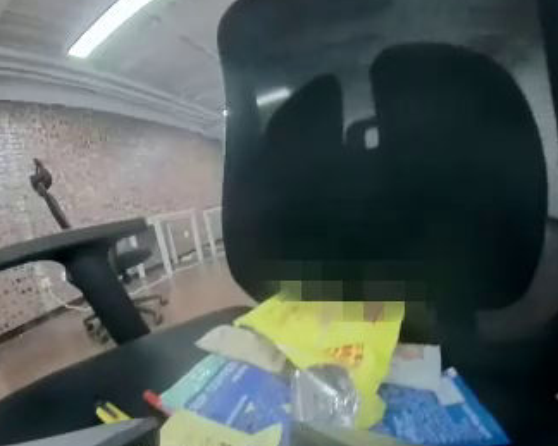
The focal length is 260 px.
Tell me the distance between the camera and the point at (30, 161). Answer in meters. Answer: 2.00m
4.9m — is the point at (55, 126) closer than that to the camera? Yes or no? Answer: Yes
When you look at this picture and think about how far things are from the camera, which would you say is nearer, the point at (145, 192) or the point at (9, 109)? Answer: The point at (9, 109)
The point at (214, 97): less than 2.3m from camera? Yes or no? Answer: No
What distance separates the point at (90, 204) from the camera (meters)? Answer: 2.65m
